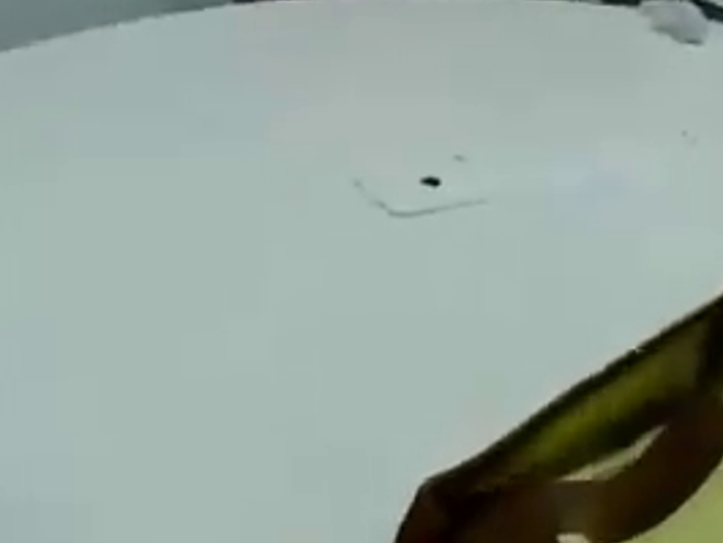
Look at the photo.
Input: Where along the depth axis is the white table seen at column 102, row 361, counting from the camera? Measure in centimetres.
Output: Depth: 17.5 centimetres.
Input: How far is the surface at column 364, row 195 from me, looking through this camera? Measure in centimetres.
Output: About 26.7 centimetres.
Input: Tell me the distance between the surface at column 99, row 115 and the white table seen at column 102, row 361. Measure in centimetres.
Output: About 25.7 centimetres.
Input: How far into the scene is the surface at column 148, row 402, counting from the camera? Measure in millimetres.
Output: Roughly 162 millimetres from the viewpoint.
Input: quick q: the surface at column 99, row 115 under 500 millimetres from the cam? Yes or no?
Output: Yes.
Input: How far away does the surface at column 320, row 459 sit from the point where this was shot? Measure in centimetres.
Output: About 14.7 centimetres.
